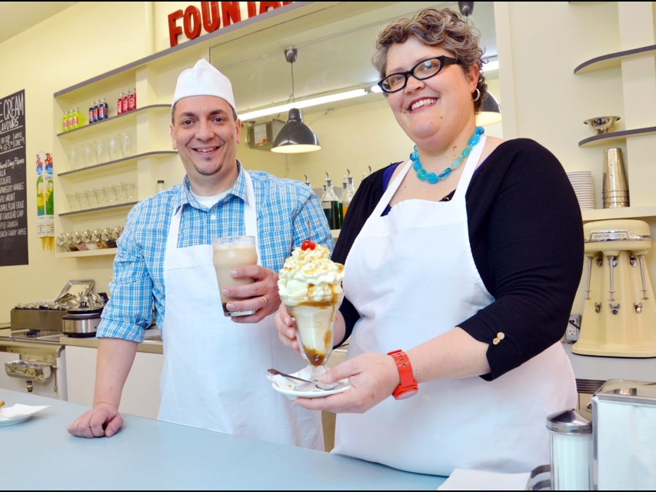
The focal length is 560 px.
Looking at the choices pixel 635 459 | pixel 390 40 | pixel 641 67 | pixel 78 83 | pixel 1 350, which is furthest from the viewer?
pixel 78 83

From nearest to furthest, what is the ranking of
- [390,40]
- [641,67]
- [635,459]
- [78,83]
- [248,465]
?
[635,459] < [248,465] < [390,40] < [641,67] < [78,83]

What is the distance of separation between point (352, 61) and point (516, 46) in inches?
45.6

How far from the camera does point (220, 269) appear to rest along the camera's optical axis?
1.25 meters

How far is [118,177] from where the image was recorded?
4.59 metres

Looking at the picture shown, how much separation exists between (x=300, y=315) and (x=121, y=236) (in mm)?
1069

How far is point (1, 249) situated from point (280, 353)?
16.0ft

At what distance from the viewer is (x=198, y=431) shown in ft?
4.05

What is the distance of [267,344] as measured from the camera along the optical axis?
1723 millimetres

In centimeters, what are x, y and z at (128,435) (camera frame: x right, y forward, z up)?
(-44, 123, -42)

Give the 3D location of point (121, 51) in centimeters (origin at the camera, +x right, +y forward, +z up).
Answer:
(-166, 448, 156)

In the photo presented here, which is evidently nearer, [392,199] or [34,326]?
[392,199]

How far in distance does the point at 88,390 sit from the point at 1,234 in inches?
121

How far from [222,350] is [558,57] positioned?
214 centimetres

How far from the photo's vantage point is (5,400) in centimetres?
157

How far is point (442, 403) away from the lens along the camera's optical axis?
3.71ft

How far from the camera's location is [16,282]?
5.39 meters

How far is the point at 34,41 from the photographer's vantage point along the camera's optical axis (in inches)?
203

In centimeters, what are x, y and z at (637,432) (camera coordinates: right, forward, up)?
(40, 73, -24)

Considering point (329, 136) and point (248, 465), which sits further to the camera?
point (329, 136)

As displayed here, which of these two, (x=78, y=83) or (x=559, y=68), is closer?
(x=559, y=68)

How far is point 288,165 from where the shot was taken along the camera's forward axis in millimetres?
3945

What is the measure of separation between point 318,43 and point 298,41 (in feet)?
0.49
